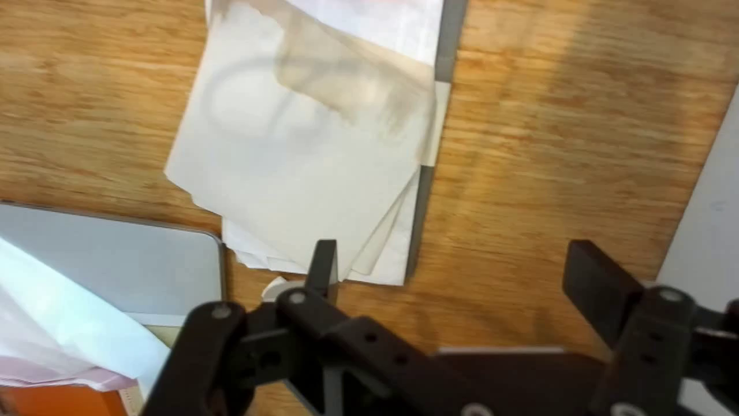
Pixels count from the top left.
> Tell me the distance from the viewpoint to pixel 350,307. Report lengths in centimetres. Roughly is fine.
36
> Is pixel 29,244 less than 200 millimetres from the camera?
No.
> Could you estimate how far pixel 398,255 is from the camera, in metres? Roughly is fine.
0.33
